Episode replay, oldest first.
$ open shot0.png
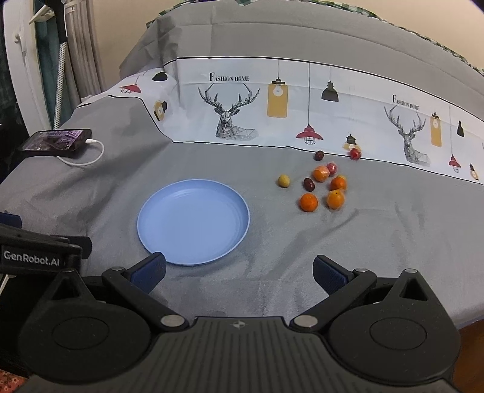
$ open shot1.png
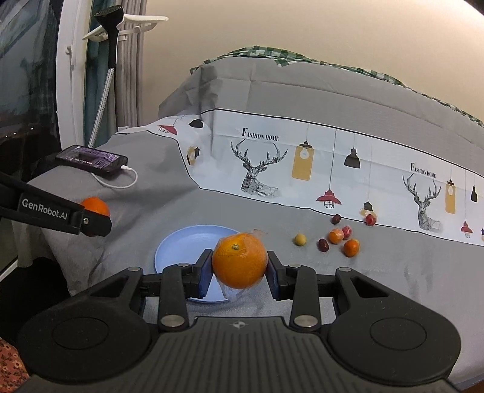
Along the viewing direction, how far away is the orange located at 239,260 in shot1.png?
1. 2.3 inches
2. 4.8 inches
2. 4.8 inches
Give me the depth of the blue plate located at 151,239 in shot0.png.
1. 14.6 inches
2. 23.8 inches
1. 14.6 inches
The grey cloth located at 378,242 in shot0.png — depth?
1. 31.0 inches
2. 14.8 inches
2. 14.8 inches
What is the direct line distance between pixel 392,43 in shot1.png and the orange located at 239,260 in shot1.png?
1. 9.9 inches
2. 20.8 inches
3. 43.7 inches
3. 43.7 inches
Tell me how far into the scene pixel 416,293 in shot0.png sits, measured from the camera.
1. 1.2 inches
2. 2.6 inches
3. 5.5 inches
2. 2.6 inches
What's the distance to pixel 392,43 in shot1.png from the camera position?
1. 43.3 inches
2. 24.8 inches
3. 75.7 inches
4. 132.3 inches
2. 24.8 inches
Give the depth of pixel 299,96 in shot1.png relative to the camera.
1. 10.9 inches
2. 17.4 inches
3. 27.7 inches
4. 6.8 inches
3. 27.7 inches
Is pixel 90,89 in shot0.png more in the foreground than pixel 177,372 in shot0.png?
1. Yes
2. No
2. No
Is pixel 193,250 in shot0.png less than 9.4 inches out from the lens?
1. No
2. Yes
1. No
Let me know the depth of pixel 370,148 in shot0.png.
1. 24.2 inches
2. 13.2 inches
1. 24.2 inches
